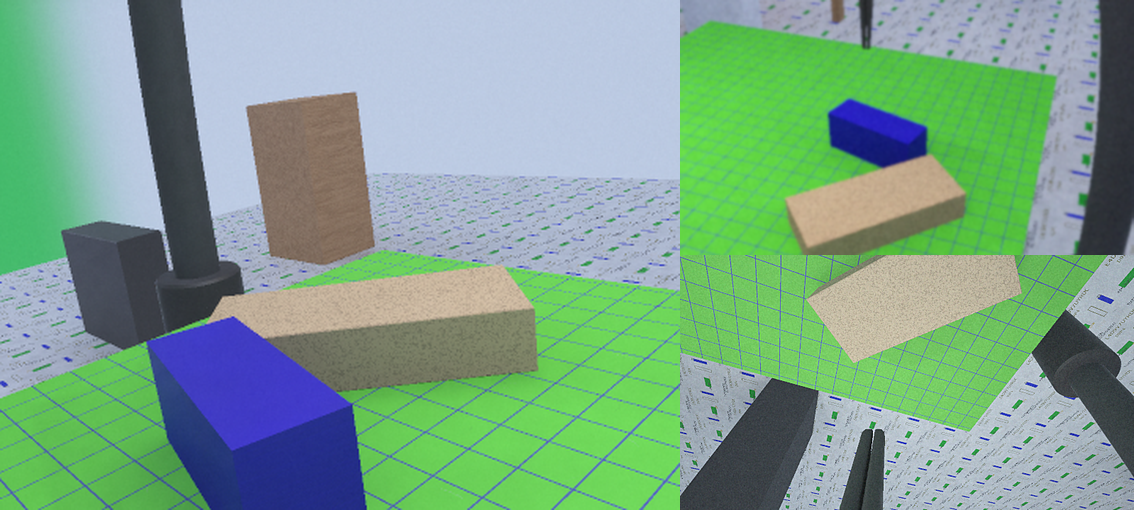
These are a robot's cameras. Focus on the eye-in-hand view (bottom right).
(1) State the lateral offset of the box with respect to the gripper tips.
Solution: Right by 0.5 inches.
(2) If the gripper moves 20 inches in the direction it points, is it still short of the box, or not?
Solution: No.
